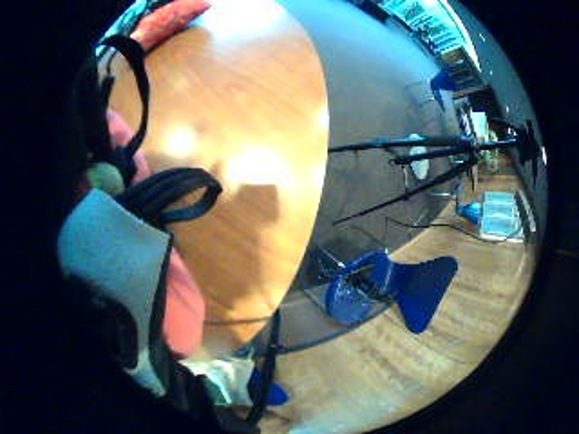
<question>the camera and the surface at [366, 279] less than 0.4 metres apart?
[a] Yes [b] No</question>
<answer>b</answer>
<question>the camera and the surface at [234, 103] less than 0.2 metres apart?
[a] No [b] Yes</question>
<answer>b</answer>
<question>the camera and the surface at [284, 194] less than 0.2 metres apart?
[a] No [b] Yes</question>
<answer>b</answer>
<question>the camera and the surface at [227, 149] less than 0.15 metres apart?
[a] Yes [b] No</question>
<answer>a</answer>
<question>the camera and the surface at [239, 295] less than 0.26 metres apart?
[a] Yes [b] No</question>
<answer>a</answer>
